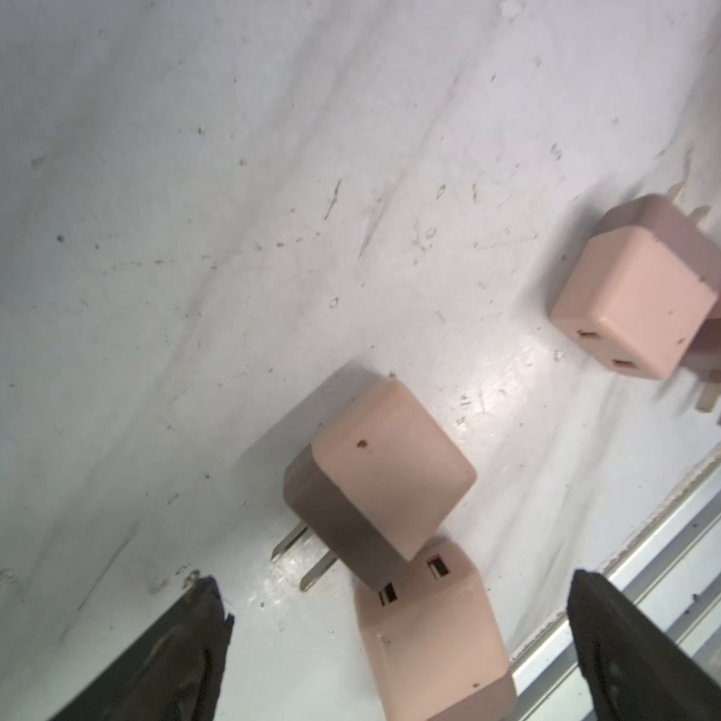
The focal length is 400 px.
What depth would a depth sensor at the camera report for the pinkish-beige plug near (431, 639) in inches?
The depth is 4.7 inches.
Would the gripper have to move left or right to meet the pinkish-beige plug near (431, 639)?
Right, as far as I can tell.
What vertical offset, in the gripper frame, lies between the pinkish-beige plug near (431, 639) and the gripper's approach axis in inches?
Estimate: 1.4 inches down.
